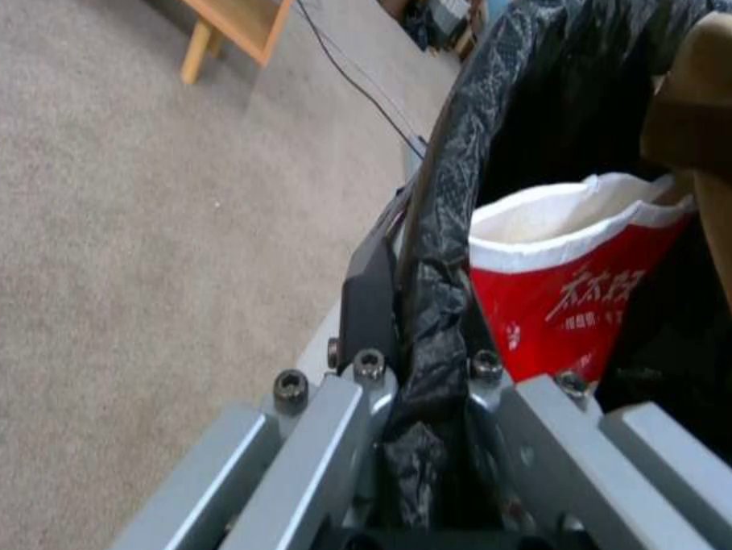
In this image, the depth of pixel (360, 15) is roughly 224 cm.
In this image, the depth of pixel (77, 5) is roughly 83 cm.
In this image, the depth of pixel (456, 48) is roughly 364 cm.
In this image, the depth of pixel (103, 146) is roughly 70 cm.
